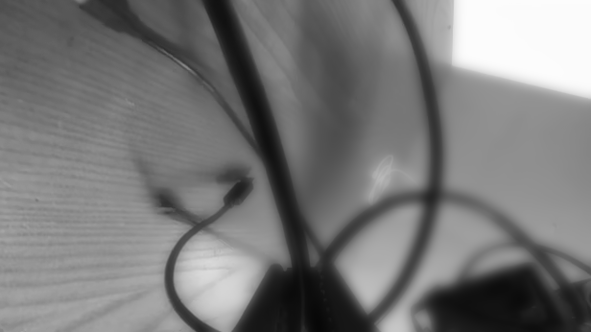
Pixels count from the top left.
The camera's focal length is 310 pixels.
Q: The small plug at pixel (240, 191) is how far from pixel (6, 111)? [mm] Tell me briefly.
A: 162 millimetres or so.
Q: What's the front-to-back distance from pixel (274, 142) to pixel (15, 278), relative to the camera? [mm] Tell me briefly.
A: Close to 76 millimetres.
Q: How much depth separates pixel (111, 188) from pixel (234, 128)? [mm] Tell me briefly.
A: Around 64 millimetres deeper.
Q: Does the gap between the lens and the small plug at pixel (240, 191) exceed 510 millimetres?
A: No.
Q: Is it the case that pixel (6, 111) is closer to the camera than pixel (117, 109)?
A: Yes.
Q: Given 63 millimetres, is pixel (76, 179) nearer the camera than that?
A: No.
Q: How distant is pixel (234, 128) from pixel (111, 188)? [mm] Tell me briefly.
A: About 94 millimetres, straight-line.
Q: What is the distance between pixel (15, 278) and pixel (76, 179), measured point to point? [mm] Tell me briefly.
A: About 56 millimetres.
